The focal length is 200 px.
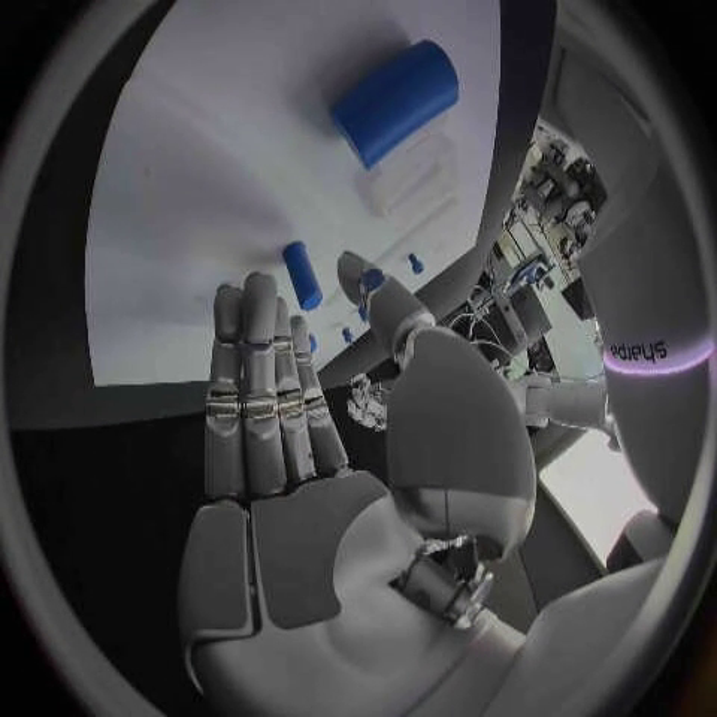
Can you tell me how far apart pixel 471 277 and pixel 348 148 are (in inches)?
18.52

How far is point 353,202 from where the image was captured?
0.13 metres

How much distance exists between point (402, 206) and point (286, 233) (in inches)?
4.06

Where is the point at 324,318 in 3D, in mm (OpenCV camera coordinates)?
(-39, -40, 264)

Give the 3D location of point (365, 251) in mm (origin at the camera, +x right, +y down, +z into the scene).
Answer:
(11, -83, 188)

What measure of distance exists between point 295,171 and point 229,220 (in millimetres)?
45

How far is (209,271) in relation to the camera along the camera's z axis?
4.42 inches

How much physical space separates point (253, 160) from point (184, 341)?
0.14 m

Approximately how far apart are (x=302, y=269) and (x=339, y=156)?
0.207ft

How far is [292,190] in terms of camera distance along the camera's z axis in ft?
0.34

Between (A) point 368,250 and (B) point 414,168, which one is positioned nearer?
(B) point 414,168

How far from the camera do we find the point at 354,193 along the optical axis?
0.413 feet

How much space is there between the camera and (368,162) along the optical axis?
0.08m

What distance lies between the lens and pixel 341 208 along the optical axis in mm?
132

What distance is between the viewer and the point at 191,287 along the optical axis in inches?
4.40

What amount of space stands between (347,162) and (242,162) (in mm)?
63

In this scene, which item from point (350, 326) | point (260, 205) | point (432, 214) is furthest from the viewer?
point (350, 326)

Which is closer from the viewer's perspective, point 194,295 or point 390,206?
point 194,295

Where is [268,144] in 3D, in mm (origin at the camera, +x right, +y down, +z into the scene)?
(-43, -86, 73)

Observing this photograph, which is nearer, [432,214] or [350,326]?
[432,214]

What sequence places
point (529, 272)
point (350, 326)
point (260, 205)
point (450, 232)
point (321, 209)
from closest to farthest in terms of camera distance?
point (260, 205) → point (321, 209) → point (450, 232) → point (350, 326) → point (529, 272)

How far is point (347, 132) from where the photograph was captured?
0.233 ft

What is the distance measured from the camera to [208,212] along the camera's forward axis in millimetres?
83
